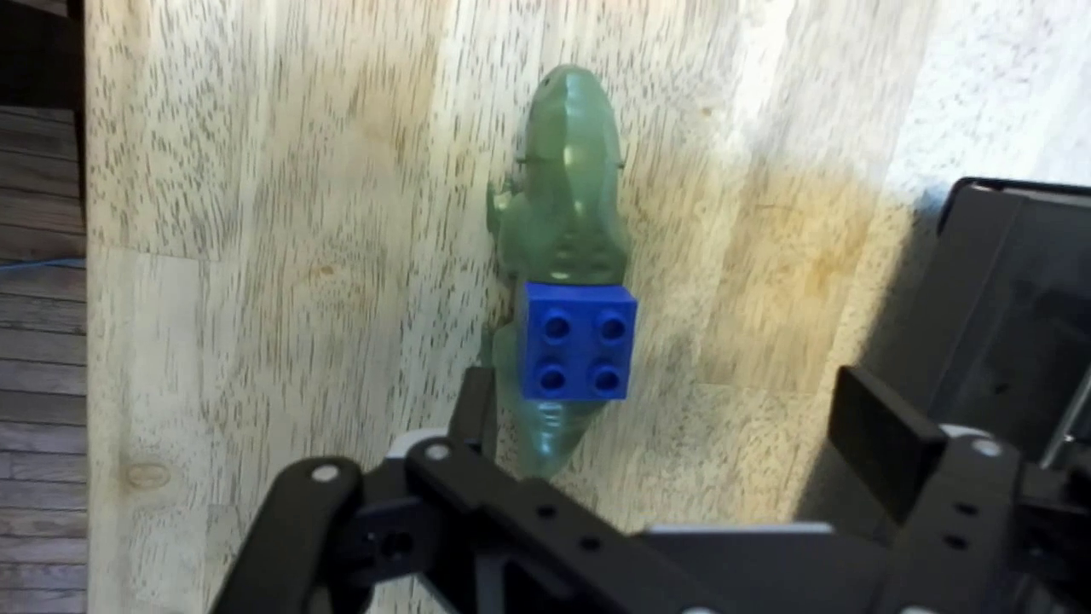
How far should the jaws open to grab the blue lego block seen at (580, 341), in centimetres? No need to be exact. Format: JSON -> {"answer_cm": 4}
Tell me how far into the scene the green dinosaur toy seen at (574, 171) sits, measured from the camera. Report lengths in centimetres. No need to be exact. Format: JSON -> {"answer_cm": 19}
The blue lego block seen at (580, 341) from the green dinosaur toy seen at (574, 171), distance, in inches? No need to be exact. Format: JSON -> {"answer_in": 2}
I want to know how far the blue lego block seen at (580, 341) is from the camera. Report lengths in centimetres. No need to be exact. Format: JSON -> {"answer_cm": 20}
